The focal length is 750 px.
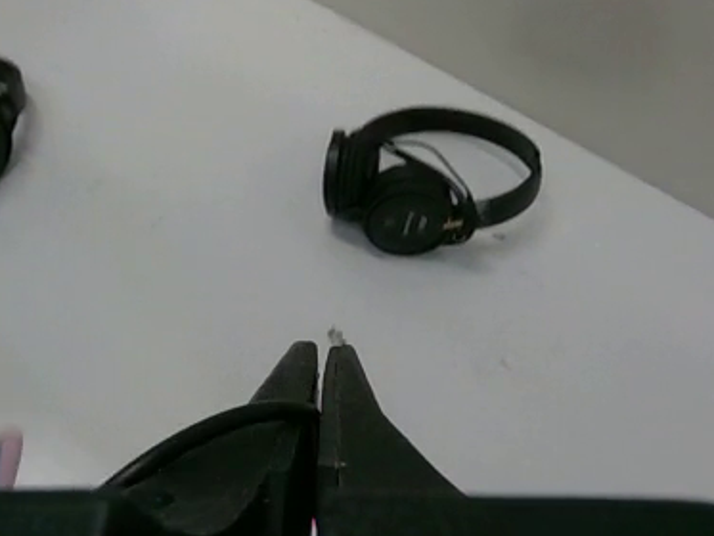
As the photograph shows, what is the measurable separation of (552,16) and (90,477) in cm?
49.1

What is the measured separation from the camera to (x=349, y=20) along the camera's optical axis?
2.497ft

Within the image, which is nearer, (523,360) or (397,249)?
(523,360)

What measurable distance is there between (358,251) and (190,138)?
0.181m

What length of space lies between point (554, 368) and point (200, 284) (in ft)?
0.845

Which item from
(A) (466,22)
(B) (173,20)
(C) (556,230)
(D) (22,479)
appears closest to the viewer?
(D) (22,479)

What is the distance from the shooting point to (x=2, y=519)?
3.3cm

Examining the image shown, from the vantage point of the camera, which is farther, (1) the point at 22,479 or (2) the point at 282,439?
(1) the point at 22,479

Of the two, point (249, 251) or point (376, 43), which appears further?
point (376, 43)

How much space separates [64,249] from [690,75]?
488 mm

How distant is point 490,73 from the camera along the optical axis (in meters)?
0.692

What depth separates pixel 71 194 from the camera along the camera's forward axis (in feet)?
1.900

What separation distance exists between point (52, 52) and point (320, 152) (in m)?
0.271

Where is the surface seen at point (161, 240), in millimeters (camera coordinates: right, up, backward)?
(-146, 21, -561)

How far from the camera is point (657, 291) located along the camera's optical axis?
0.579 meters

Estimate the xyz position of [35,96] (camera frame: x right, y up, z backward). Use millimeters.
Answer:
(-278, 148, -645)

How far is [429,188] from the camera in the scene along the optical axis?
21.14 inches

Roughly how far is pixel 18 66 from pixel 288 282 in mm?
339

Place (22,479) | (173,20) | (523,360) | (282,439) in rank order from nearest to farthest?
(282,439)
(22,479)
(523,360)
(173,20)

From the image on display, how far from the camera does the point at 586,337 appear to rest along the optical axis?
21.46 inches

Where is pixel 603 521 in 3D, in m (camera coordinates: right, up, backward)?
(0.011, -0.011, -0.033)

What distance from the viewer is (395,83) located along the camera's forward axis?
70.5cm

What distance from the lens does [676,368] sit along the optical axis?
1.762 feet
